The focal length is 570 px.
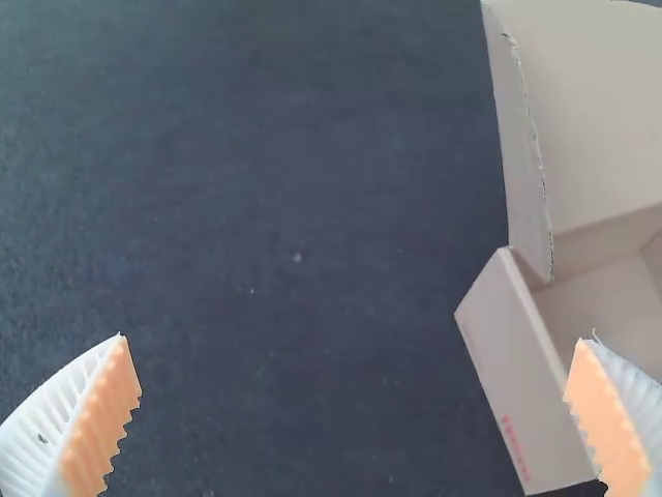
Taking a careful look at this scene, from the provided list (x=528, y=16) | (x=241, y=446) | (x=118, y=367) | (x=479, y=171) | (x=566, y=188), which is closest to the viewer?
(x=118, y=367)

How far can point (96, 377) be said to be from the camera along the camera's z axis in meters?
0.106

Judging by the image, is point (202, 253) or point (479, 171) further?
point (479, 171)

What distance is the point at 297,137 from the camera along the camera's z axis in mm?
401

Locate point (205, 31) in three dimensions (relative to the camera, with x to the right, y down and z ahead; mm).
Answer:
(-132, -198, 447)

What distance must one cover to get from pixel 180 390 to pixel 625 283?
0.312m

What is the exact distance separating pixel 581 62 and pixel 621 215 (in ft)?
0.296

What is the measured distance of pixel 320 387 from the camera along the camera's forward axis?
1.050 ft

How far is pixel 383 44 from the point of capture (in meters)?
0.461

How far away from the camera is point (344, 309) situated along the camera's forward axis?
1.131ft

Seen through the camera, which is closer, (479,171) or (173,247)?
(173,247)

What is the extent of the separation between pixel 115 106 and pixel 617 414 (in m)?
0.413

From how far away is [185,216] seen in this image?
0.360 metres

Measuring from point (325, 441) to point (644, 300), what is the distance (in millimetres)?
251

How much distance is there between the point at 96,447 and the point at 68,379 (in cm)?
1.6

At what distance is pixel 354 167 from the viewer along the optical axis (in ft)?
1.294

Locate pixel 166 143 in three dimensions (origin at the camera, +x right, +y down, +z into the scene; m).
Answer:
(-0.138, -0.083, 0.386)

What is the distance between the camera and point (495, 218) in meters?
0.389

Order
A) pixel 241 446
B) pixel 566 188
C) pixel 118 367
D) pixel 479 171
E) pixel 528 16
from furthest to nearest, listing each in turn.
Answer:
pixel 479 171 > pixel 241 446 > pixel 566 188 > pixel 528 16 > pixel 118 367

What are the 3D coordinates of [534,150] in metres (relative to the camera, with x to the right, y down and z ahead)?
(0.060, -0.036, 0.181)

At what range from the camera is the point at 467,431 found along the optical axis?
0.317 metres

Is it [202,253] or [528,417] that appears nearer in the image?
[528,417]

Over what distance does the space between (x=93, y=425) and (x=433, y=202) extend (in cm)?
31.7
